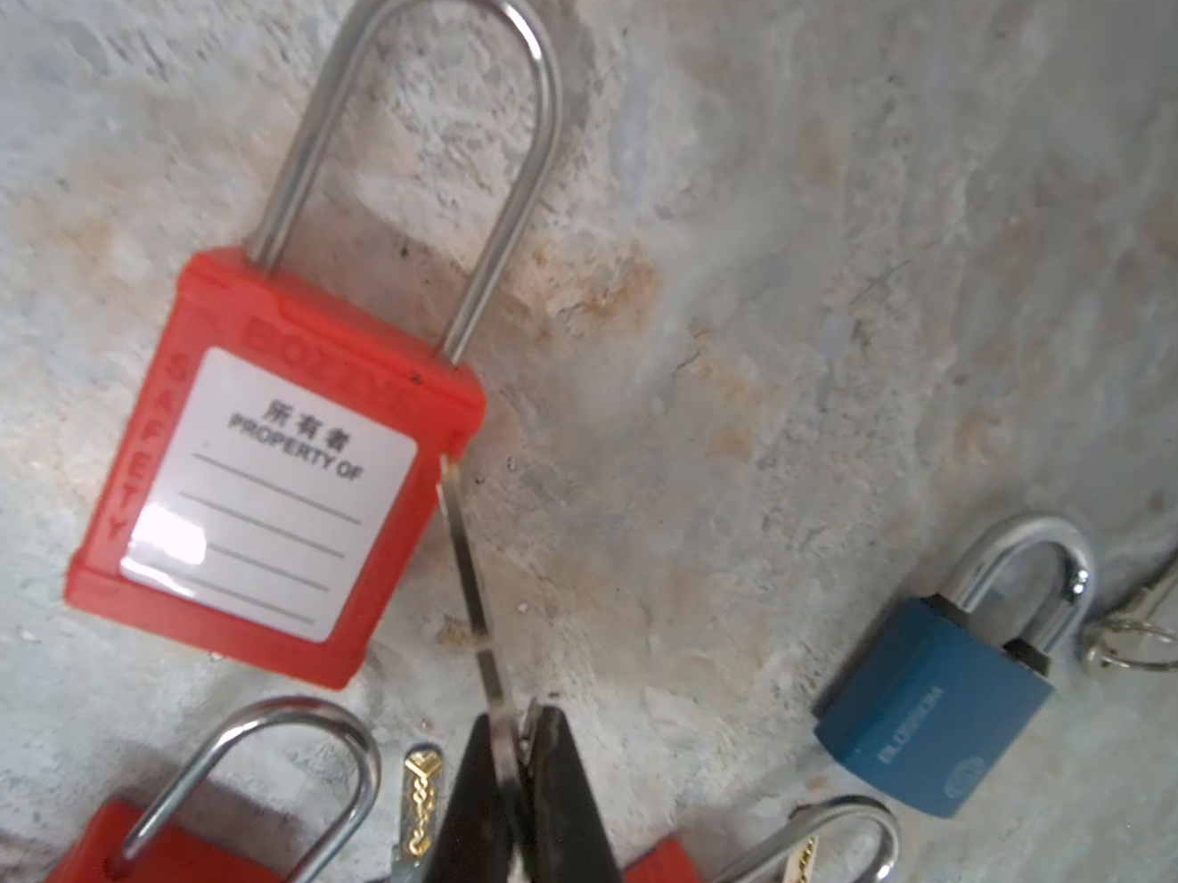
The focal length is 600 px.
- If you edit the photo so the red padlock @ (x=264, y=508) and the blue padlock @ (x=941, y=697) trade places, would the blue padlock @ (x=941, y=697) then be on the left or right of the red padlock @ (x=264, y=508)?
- left
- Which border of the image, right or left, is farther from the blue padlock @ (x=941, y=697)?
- left
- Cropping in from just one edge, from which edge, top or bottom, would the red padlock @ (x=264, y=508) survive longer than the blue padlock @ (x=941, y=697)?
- bottom
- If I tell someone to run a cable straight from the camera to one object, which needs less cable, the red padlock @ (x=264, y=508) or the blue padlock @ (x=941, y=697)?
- the red padlock
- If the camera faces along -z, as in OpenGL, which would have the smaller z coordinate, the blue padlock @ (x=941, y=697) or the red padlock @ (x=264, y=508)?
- the blue padlock
